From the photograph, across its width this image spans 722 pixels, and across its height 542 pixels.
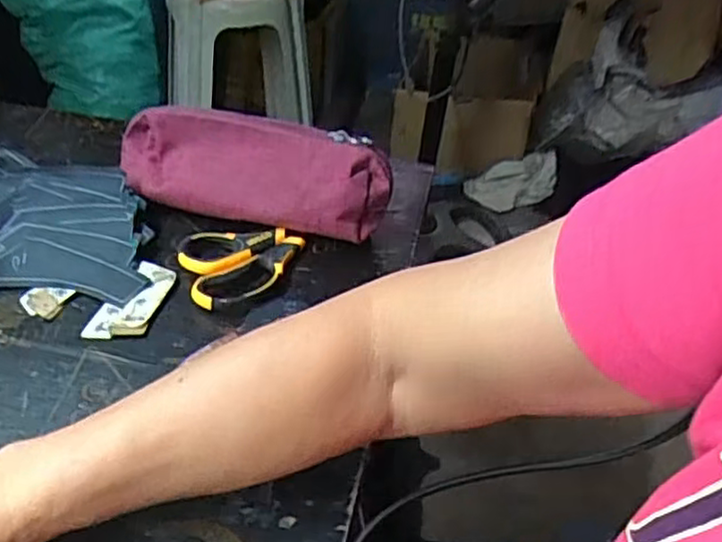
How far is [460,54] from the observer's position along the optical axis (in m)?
1.35

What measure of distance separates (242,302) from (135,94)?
58.46 inches

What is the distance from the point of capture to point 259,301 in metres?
0.52

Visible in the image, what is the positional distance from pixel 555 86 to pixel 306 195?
1.38 m

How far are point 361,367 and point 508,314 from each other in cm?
8.2

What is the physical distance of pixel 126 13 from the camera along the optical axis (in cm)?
180.7

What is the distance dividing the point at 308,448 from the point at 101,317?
232 mm

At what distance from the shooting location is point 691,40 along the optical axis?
65.06 inches

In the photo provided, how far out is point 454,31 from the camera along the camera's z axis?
1287 mm

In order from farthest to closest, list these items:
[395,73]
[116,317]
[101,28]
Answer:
[395,73] > [101,28] > [116,317]

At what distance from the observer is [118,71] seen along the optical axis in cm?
179.1

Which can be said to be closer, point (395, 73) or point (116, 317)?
point (116, 317)

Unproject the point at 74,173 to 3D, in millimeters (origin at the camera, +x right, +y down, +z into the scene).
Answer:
(-237, -80, 562)

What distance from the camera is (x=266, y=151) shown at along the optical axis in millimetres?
584

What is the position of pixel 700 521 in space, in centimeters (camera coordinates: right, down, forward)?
(10.6, 8.1, 23.2)

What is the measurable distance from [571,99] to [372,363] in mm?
1587

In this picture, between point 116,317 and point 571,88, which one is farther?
point 571,88

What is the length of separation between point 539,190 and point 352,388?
4.976 ft

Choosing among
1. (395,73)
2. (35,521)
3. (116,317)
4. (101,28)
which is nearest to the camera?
(35,521)

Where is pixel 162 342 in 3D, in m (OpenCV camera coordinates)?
(-0.145, 0.052, 0.489)

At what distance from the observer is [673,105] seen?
1745 millimetres

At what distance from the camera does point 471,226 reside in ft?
5.49

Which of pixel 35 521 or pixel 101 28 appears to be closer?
pixel 35 521
